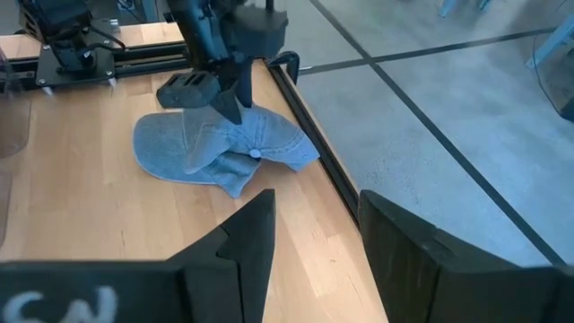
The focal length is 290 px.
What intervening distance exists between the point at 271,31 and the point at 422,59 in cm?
252.7

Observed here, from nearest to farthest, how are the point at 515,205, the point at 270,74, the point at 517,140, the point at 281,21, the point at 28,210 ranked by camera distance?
1. the point at 281,21
2. the point at 28,210
3. the point at 270,74
4. the point at 515,205
5. the point at 517,140

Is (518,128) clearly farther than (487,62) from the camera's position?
No

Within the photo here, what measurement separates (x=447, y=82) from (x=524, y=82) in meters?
0.72

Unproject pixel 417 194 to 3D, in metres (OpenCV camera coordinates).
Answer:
(0.709, 0.182, 1.573)

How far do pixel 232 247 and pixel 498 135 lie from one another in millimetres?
2386

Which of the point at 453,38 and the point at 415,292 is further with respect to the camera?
the point at 453,38

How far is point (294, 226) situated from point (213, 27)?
0.921 ft

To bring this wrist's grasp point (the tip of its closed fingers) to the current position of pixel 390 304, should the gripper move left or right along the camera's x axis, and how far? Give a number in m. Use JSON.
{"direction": "right", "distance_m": 0.019}

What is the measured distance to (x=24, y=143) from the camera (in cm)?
45.6

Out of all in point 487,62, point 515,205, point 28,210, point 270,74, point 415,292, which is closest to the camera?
point 415,292

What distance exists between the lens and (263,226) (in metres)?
0.09

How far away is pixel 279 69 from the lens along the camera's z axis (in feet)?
2.06

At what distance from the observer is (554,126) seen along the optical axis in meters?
2.09

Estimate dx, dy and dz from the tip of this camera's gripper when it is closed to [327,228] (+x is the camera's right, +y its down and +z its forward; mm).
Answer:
(50, 82, 323)

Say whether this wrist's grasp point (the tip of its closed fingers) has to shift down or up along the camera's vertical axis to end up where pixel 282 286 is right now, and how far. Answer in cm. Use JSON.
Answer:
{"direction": "down", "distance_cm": 14.4}

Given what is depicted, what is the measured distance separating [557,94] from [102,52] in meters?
3.12

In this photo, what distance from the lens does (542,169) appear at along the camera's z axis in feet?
5.93

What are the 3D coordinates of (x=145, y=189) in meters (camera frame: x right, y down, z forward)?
(-0.211, 0.044, 0.434)

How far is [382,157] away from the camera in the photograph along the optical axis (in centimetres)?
170.5

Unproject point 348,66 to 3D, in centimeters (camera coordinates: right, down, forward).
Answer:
(47.2, -71.6, 222.1)

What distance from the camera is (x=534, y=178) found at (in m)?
1.75

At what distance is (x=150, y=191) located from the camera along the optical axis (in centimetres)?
43.4

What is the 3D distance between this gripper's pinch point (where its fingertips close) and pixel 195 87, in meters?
0.21

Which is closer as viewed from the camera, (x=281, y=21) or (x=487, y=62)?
(x=281, y=21)

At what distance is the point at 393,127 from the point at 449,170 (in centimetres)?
41.6

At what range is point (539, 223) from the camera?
155.5 cm
